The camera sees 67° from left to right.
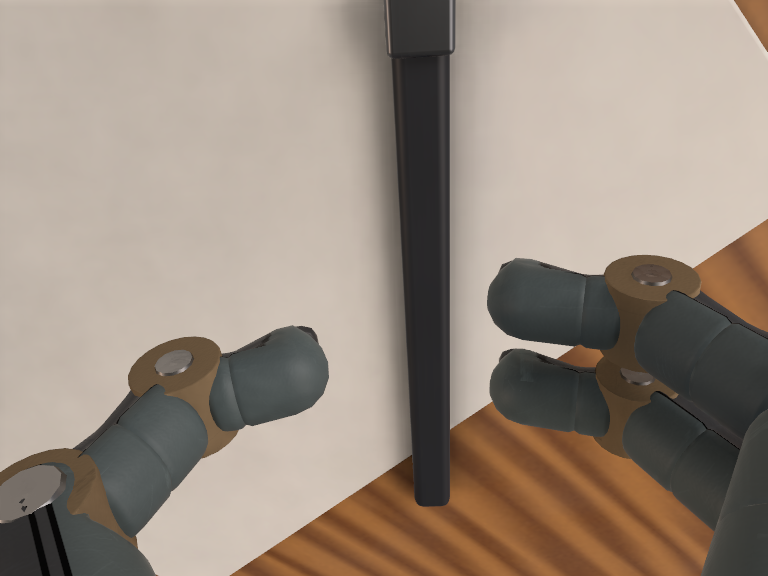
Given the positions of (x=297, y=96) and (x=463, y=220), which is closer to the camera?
(x=297, y=96)

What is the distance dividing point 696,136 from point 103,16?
0.172 meters

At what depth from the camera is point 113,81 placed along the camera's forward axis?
167 mm

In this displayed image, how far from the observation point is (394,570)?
1.014 feet

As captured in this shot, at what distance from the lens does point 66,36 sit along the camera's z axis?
0.527ft

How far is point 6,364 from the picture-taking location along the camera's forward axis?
0.751 feet

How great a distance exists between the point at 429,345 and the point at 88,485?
14.4 centimetres

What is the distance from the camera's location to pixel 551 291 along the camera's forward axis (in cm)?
9.1

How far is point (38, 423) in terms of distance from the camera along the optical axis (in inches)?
9.74

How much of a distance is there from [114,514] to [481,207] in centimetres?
13.9

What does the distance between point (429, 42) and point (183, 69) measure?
71 millimetres

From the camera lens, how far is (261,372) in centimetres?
9.7

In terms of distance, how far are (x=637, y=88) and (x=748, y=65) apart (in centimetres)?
3.0

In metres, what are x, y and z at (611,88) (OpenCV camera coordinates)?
(0.065, -0.057, 0.165)

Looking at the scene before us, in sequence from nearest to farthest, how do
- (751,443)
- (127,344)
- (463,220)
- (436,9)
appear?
(751,443) < (436,9) < (463,220) < (127,344)

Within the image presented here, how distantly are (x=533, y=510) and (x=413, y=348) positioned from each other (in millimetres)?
124

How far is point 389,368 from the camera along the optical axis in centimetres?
22.6

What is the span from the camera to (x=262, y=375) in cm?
9.7

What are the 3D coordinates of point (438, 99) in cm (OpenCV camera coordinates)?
(1.5, -5.2, 16.0)

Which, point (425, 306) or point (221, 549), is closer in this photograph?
point (425, 306)

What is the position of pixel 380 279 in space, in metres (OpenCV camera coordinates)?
(-0.001, -0.003, 0.203)

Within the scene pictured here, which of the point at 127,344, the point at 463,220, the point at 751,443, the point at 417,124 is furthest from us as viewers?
the point at 127,344
